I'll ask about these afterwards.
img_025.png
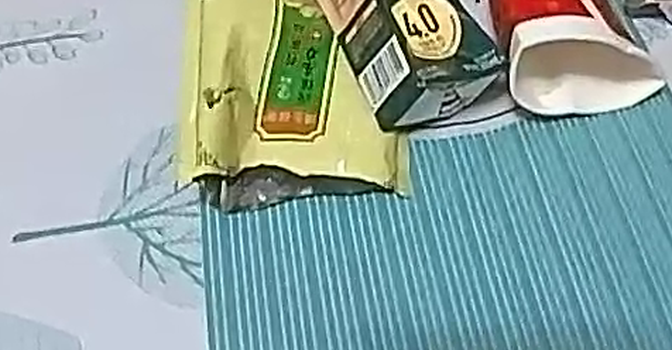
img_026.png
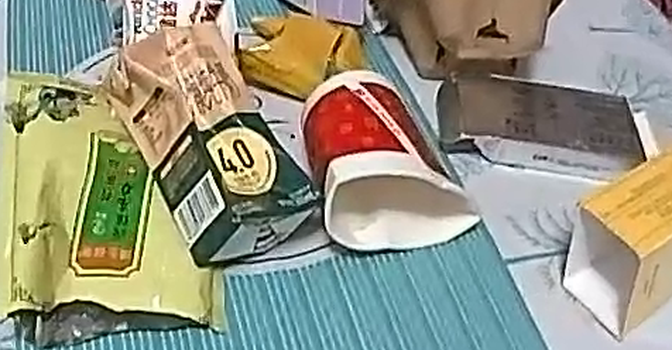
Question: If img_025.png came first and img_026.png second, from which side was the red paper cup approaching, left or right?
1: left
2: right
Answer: 2

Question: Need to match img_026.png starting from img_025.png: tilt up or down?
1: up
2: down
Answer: 1

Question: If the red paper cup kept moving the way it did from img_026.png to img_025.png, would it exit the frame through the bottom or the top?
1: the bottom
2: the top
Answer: 2

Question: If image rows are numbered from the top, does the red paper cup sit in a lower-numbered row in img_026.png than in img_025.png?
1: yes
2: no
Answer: 2

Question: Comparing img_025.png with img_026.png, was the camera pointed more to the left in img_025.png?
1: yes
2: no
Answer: 1

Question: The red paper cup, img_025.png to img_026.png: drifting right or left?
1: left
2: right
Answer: 1

